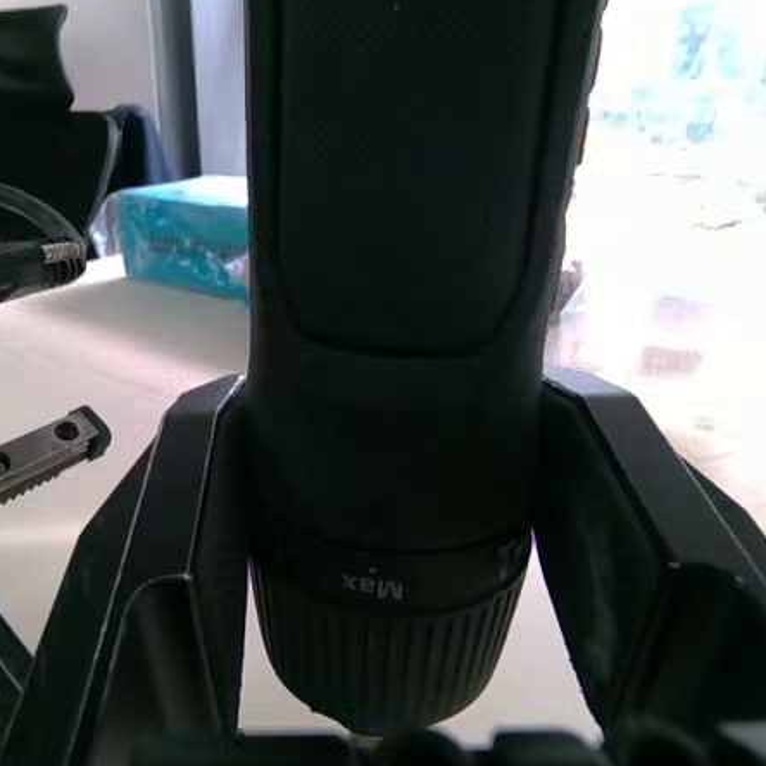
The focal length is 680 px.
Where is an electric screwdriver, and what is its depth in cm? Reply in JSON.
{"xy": [421, 83], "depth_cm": 6.1}
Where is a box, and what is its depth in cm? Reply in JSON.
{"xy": [183, 230], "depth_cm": 66.7}
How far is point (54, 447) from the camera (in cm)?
15.6
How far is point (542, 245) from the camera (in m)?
0.067
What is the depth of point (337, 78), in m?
0.062
